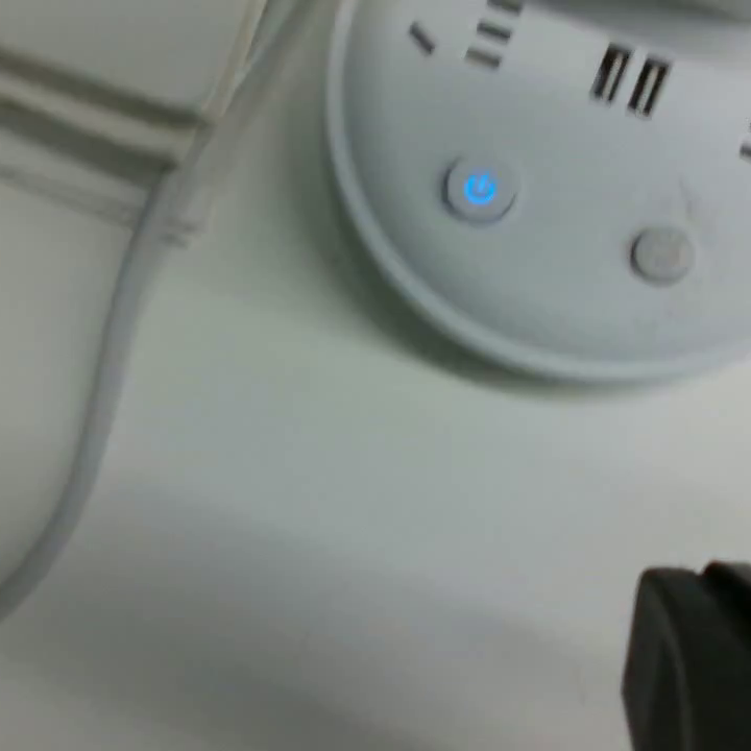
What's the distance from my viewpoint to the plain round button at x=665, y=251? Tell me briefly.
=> Somewhere near 20.9cm.
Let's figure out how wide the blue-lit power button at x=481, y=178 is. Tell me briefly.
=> That'd be about 1.6cm.
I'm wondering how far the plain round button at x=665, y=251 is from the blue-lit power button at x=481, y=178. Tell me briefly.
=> ~4.4cm
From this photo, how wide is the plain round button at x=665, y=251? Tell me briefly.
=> I'd say 1.4cm.
